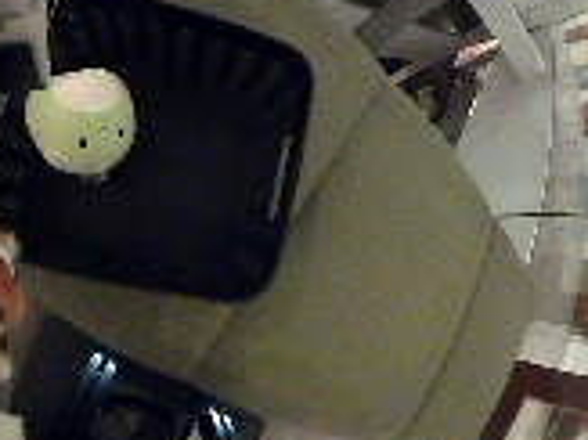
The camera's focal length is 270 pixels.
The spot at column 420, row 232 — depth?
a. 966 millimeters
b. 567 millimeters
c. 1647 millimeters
b
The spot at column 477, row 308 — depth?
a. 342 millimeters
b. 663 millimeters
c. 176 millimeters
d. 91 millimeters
b
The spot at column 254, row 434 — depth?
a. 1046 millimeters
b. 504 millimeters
b
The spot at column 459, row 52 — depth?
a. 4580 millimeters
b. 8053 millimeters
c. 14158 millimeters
a
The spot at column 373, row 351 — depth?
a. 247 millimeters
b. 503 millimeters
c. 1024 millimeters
b
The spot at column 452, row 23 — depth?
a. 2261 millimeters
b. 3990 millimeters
b
